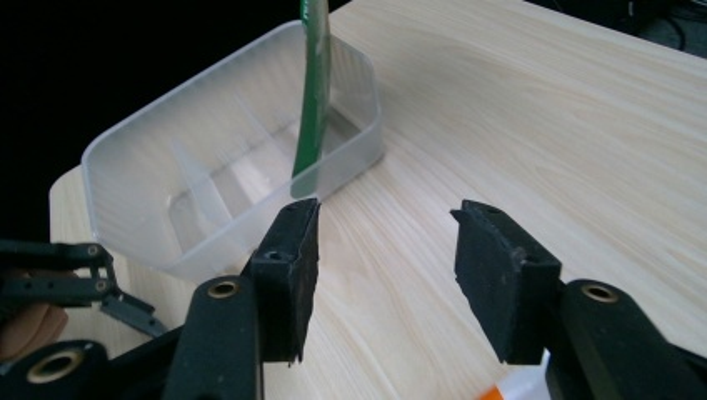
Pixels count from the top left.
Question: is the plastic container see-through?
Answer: yes, it's translucent

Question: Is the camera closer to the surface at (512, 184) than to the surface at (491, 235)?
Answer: no

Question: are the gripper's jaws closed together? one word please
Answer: no

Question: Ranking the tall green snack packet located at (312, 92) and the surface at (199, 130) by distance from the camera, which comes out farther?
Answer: the surface at (199, 130)

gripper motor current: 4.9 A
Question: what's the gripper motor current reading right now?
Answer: 4.9 A

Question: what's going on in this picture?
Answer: a black two-fingered gripper is open over a light wood-grain table, with a clear plastic bin holding something green and thin, and a bit of a white and orange item at the bottom edge.

